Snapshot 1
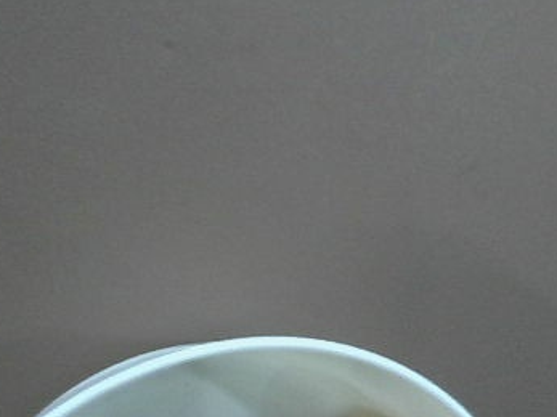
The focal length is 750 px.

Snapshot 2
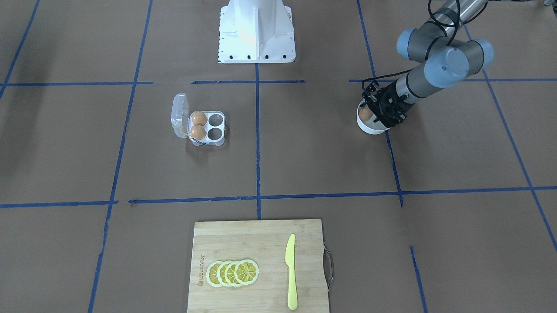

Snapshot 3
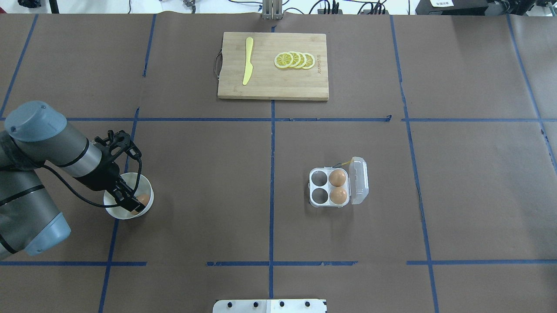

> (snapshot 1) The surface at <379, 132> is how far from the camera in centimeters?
around 18.2 centimetres
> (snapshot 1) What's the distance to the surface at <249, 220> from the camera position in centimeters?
around 17.3 centimetres
